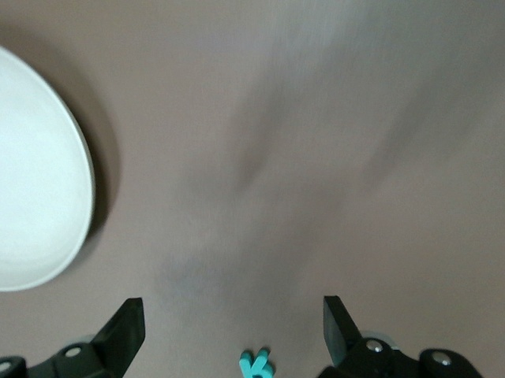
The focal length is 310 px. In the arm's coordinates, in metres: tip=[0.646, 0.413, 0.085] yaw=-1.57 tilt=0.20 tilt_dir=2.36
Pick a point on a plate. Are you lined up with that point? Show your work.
Plate: pixel (46, 167)
Where the gripper would land: (254, 238)
Offset right in the picture ≈ -0.167 m
Offset up in the picture ≈ 0.056 m
Picture right, in the arm's axes = (cos(yaw), sin(yaw)) = (cos(-1.57), sin(-1.57)) = (0.001, -1.000)
Picture up, in the arm's axes = (-sin(yaw), cos(yaw)) = (1.000, 0.001)
Move = offset right × picture right + offset up × picture up = -0.167 × (0.001, -1.000) + 0.056 × (1.000, 0.001) = (0.056, 0.167) m
Goal = tip + move = (0.646, 0.413) + (0.056, 0.167) = (0.702, 0.580) m
Length of the move = √(0.056² + 0.167²) = 0.176 m
Lined up (within 0.02 m)? 0.176 ≥ 0.02, so no
